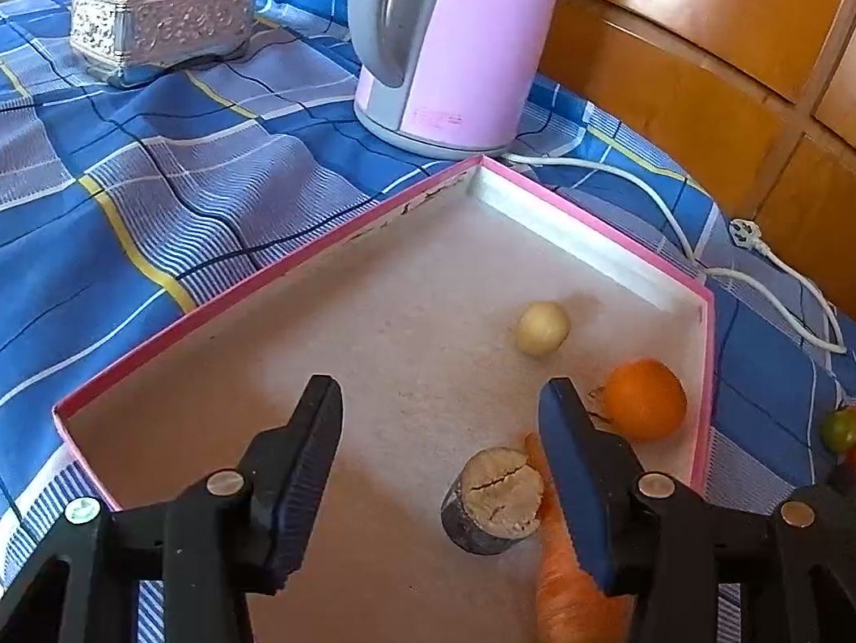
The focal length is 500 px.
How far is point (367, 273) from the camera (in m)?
0.249
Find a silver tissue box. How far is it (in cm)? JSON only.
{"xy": [159, 15], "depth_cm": 34.9}
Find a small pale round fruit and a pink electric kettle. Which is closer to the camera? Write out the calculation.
Small pale round fruit: pixel (543, 329), depth ~ 23.1 cm
Pink electric kettle: pixel (459, 0), depth ~ 31.6 cm
Depths: 23.1 < 31.6
Closer: small pale round fruit
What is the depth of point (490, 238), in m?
0.313
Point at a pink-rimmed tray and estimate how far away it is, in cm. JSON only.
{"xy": [187, 327], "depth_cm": 15.5}
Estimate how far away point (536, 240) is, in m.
0.328
